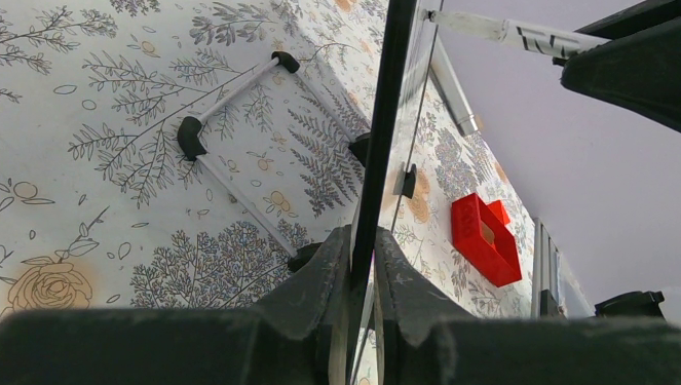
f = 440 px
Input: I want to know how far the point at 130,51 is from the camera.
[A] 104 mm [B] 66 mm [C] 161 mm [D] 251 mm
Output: D
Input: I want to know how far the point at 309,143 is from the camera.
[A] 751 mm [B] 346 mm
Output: B
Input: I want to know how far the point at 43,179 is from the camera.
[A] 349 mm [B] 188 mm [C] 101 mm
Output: B
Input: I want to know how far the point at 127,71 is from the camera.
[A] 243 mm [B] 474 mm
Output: A
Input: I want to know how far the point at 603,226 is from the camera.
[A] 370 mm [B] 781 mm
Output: B
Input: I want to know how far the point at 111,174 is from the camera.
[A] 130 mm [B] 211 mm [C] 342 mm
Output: B
